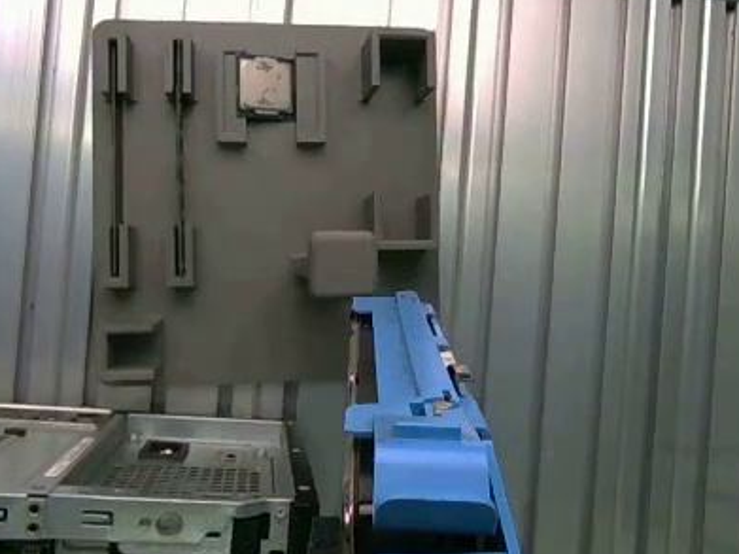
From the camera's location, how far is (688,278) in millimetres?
499

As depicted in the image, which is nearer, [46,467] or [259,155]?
[46,467]

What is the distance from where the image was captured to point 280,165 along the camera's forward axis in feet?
1.48

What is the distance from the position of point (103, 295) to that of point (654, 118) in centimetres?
37.1

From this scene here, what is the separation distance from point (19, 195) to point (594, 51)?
0.37m

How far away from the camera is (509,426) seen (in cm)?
48.2

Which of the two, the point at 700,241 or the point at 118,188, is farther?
the point at 700,241

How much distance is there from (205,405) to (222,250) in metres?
0.10

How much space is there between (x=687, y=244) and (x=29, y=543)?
0.45 metres

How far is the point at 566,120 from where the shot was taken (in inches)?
19.20

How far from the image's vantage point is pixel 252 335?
17.79 inches

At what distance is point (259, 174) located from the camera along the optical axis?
1.478ft

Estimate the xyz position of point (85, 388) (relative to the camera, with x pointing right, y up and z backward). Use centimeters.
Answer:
(-17.0, -6.7, -45.0)

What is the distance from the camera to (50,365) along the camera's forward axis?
0.44 m

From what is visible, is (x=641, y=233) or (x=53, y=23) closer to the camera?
(x=53, y=23)

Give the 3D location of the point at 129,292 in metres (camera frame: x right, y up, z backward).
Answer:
(-0.141, -0.009, -0.438)

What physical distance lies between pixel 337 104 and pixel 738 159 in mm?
276

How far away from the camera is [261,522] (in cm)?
29.2

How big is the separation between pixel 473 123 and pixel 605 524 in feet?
0.90

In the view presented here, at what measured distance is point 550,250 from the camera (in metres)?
0.49

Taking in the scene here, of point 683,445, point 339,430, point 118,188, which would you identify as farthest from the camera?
point 683,445

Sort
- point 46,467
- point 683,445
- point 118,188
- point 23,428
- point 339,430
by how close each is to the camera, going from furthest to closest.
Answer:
point 683,445, point 339,430, point 118,188, point 23,428, point 46,467

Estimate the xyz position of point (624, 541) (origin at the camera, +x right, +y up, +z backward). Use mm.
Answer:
(168, -174, -493)
